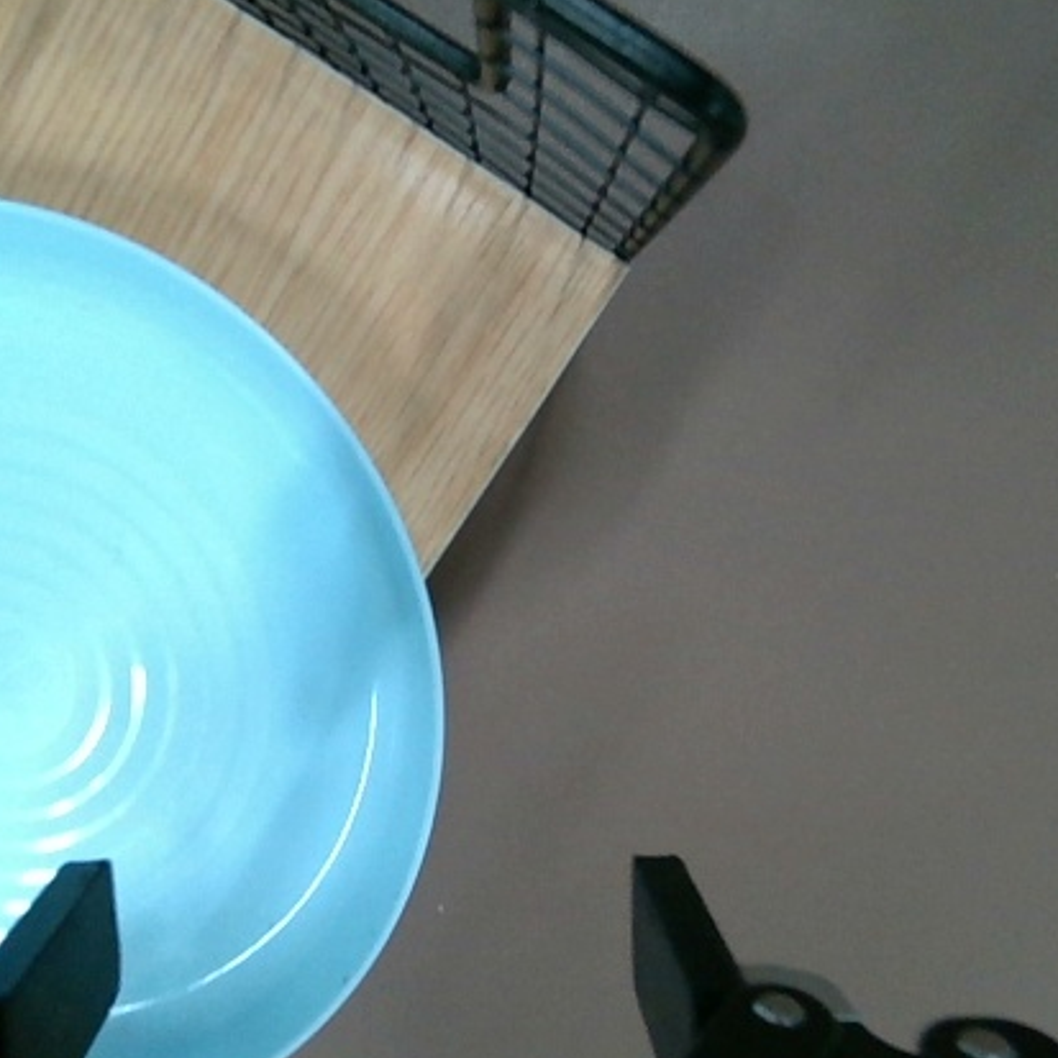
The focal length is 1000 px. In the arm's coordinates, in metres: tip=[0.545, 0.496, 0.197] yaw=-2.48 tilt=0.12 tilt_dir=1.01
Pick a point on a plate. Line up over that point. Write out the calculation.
Plate: pixel (14, 572)
Where the gripper would land: (393, 823)
Error right in the image ≈ -0.076 m
Error up in the image ≈ 0.046 m
Image right, in the arm's axes = (cos(yaw), sin(yaw)) = (cos(-2.48), sin(-2.48)) = (-0.789, -0.614)
Image up, in the arm's axes = (-sin(yaw), cos(yaw)) = (0.614, -0.789)
Move = error right × image right + error up × image up = -0.076 × (-0.789, -0.614) + 0.046 × (0.614, -0.789) = (0.088, 0.010) m
Goal = tip + move = (0.545, 0.496) + (0.088, 0.010) = (0.633, 0.506) m
Distance to move = √(0.088² + 0.010²) = 0.089 m
Lined up before the move (within 0.02 m)? 0.089 ≥ 0.02, so no
